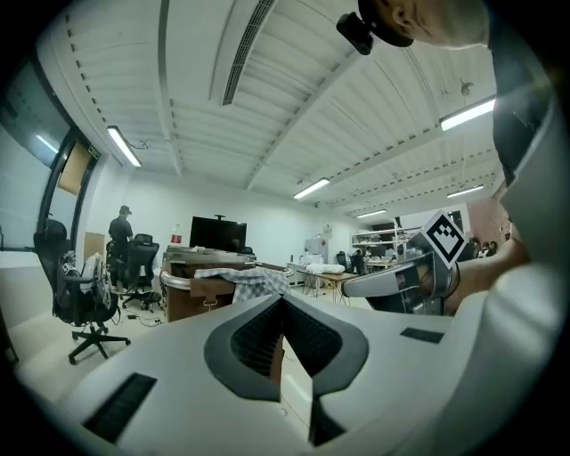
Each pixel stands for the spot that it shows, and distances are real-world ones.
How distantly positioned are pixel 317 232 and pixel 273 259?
6.486ft

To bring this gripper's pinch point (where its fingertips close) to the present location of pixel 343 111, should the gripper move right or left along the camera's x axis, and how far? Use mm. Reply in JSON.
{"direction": "right", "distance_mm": 847}

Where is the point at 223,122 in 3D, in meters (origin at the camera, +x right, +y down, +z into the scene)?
(-0.922, -1.626, 1.715)

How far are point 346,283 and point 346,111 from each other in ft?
7.454

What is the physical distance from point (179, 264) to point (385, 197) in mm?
5723

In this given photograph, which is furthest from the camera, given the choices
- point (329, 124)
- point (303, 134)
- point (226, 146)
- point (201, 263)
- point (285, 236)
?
point (285, 236)

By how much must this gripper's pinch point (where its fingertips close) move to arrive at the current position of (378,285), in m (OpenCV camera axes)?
(0.113, 0.022, 0.030)

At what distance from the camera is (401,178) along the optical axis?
2.864 m

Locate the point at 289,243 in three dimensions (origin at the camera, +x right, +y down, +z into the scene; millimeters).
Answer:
(203, 575, 4222)

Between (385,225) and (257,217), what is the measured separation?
594.9 cm

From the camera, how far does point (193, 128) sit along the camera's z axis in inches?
68.40

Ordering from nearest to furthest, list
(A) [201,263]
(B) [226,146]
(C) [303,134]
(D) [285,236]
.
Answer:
(A) [201,263] < (C) [303,134] < (B) [226,146] < (D) [285,236]

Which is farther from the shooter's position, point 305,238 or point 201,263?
point 305,238

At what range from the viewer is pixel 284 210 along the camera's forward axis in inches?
169.29

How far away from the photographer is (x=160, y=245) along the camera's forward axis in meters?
2.530

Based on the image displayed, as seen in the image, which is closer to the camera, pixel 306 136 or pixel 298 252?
pixel 306 136

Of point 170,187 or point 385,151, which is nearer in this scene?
point 385,151

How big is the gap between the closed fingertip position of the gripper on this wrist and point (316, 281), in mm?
3757

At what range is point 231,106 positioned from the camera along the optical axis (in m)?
1.438

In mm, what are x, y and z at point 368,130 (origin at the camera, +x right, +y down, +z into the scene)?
(1388, -1543, 1693)

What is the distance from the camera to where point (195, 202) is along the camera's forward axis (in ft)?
10.041

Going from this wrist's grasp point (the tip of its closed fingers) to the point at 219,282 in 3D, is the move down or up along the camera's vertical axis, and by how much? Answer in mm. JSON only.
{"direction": "down", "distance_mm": 82}

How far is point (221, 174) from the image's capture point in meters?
3.298

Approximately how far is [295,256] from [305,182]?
231.1 cm

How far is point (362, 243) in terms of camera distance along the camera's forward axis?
5.384 meters

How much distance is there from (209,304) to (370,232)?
6761 mm

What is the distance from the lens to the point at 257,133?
198.3 cm
